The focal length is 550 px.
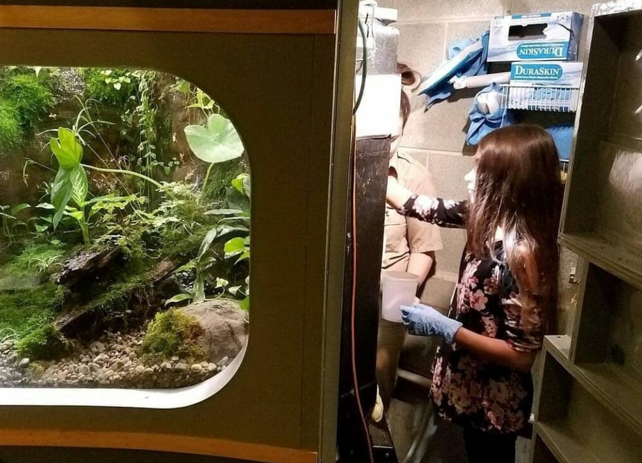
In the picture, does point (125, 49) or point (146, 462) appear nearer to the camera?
point (125, 49)

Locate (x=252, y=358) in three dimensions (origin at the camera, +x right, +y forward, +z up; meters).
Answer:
(-0.11, 0.86, -0.20)

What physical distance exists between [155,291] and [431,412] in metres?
1.38

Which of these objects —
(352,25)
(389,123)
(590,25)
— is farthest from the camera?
(389,123)

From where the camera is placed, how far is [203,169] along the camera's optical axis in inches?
37.1

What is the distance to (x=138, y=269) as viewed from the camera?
3.44 feet

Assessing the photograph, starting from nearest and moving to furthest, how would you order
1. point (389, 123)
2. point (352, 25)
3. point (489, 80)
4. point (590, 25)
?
1. point (352, 25)
2. point (590, 25)
3. point (389, 123)
4. point (489, 80)

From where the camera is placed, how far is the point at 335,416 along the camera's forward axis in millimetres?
861

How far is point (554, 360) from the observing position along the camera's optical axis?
1019 mm

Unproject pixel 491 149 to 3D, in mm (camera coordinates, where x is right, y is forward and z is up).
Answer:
(481, 1537, 231)

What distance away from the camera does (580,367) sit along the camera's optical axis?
3.00ft

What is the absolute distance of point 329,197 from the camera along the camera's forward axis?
31.0 inches

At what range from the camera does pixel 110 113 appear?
37.3 inches

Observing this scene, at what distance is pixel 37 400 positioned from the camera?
90 cm

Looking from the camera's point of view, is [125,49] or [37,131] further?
[37,131]

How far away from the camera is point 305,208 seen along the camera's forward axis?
2.64 ft

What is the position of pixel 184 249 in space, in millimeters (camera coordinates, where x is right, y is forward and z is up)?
(-254, 1013, -33)

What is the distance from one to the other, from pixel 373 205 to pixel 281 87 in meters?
0.81

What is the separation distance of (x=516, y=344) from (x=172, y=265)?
0.94 metres

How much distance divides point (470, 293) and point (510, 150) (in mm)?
414

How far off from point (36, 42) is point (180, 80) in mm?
200

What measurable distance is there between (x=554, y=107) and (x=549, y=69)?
0.11m

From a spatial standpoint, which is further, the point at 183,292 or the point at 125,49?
the point at 183,292
